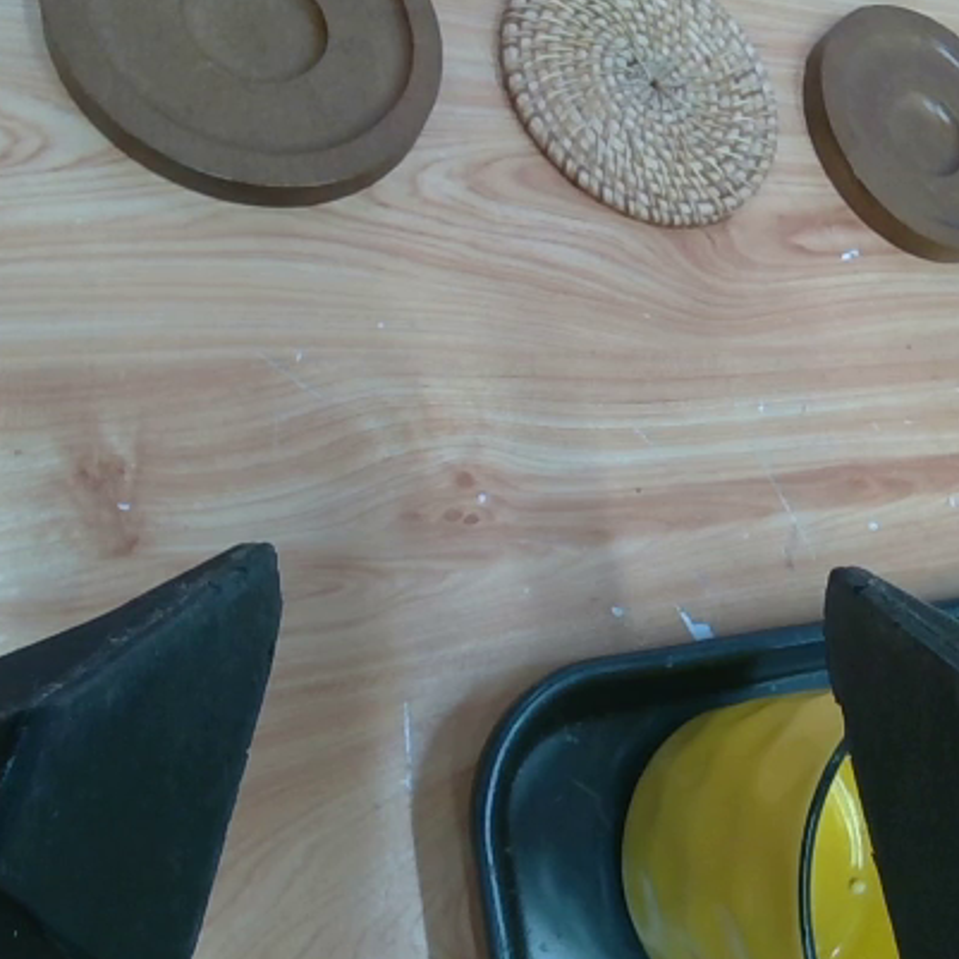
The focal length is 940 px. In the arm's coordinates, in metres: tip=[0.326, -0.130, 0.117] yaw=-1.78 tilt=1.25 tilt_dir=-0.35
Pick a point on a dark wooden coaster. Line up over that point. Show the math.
Dark wooden coaster: pixel (242, 34)
Where the gripper would land: (394, 660)
Error right in the image ≈ -0.062 m
Error up in the image ≈ 0.170 m
Image right, in the arm's axes = (cos(yaw), sin(yaw)) = (cos(-1.78), sin(-1.78)) = (-0.208, -0.978)
Image up, in the arm's axes = (-sin(yaw), cos(yaw)) = (0.978, -0.208)
Move = error right · image right + error up · image up = -0.062 · (-0.208, -0.978) + 0.170 · (0.978, -0.208) = (0.179, 0.025) m
Target = tip + move = (0.326, -0.130) + (0.179, 0.025) = (0.505, -0.105) m
Length of the move = √(0.179² + 0.025²) = 0.181 m
Already lined up (within 0.02 m)? 0.181 ≥ 0.02, so no
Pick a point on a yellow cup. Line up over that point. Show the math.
Yellow cup: pixel (759, 909)
Where the gripper would land: (394, 660)
Error right in the image ≈ 0.063 m
Error up in the image ≈ -0.053 m
Image right, in the arm's axes = (cos(yaw), sin(yaw)) = (cos(-1.78), sin(-1.78)) = (-0.208, -0.978)
Image up, in the arm's axes = (-sin(yaw), cos(yaw)) = (0.978, -0.208)
Move = error right · image right + error up · image up = 0.063 · (-0.208, -0.978) + (-0.053) · (0.978, -0.208) = (-0.065, -0.051) m
Target = tip + move = (0.326, -0.130) + (-0.065, -0.051) = (0.261, -0.181) m
Length of the move = √((-0.065)² + (-0.051)²) = 0.083 m
Already lined up (within 0.02 m)? 0.083 ≥ 0.02, so no
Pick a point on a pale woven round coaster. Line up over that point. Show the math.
Pale woven round coaster: pixel (637, 82)
Where the gripper would land: (394, 660)
Error right in the image ≈ 0.065 m
Error up in the image ≈ 0.199 m
Image right, in the arm's axes = (cos(yaw), sin(yaw)) = (cos(-1.78), sin(-1.78)) = (-0.208, -0.978)
Image up, in the arm's axes = (-sin(yaw), cos(yaw)) = (0.978, -0.208)
Move = error right · image right + error up · image up = 0.065 · (-0.208, -0.978) + 0.199 · (0.978, -0.208) = (0.181, -0.105) m
Target = tip + move = (0.326, -0.130) + (0.181, -0.105) = (0.507, -0.235) m
Length of the move = √(0.181² + (-0.105)²) = 0.209 m
Already lined up (within 0.02 m)? 0.209 ≥ 0.02, so no
